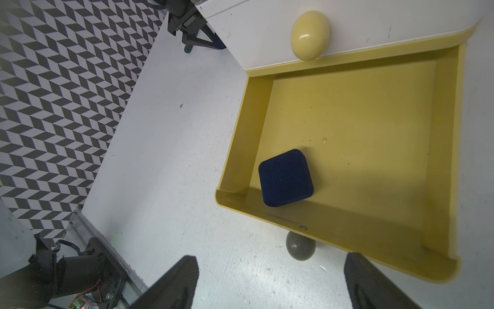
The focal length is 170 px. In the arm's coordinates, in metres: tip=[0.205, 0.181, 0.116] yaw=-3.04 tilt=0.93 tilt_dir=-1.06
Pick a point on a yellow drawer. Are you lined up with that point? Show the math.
Yellow drawer: pixel (360, 112)
Going straight down, the gripper lands at: (304, 250)
Gap right in the image ≈ 0.068 m
Gap up in the image ≈ 0.132 m
Image right, in the arm's axes = (cos(yaw), sin(yaw)) = (cos(-3.04), sin(-3.04)) = (-0.995, -0.101)
Image up, in the arm's axes = (-sin(yaw), cos(yaw)) = (0.101, -0.995)
Move = gap right · image right + gap up · image up = 0.068 · (-0.995, -0.101) + 0.132 · (0.101, -0.995) = (-0.054, -0.138) m
Target = tip + move = (0.205, 0.181) + (-0.054, -0.138) = (0.151, 0.043) m
Length of the move = √((-0.054)² + (-0.138)²) = 0.148 m
Lined up (within 0.02 m)? 0.148 ≥ 0.02, so no
